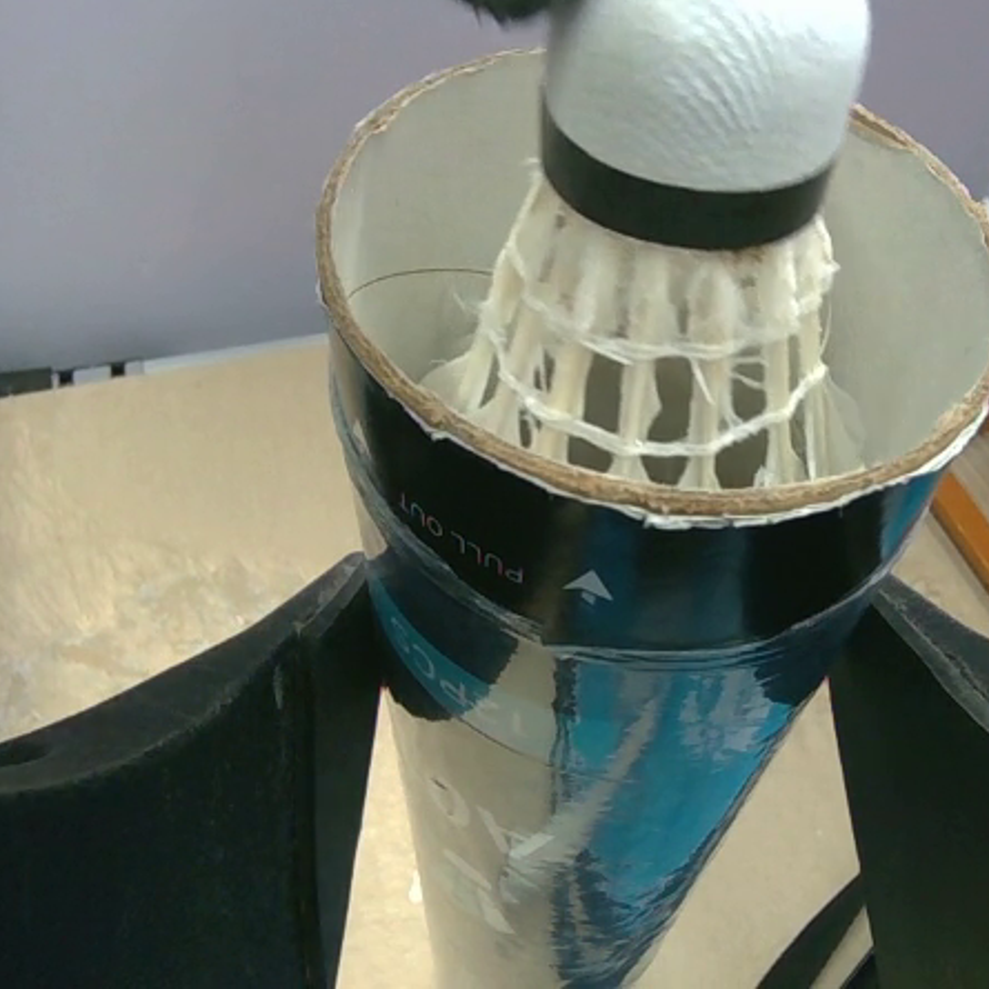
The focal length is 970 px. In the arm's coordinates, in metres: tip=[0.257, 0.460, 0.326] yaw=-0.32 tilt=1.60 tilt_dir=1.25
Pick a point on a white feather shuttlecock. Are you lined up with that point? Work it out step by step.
White feather shuttlecock: at (703, 56)
Going straight down, the gripper lands: below the picture
Error right in the picture ≈ -0.001 m
Error up in the picture ≈ -0.015 m (measured parallel to the ground, though from here the point appears above the landing spot)
Picture right, in the arm's axes = (cos(yaw), sin(yaw)) = (cos(-0.32), sin(-0.32)) = (0.949, -0.315)
Picture up, in the arm's axes = (-sin(yaw), cos(yaw)) = (0.315, 0.949)
Move = error right · picture right + error up · picture up = -0.001 · (0.949, -0.315) + (-0.015) · (0.315, 0.949) = (-0.006, -0.014) m
New position = tip + move = (0.257, 0.460) + (-0.006, -0.014) = (0.251, 0.446) m
Length of the move = √((-0.006)² + (-0.014)²) = 0.015 m
Lined up (within 0.02 m)? 0.015 < 0.02, so yes
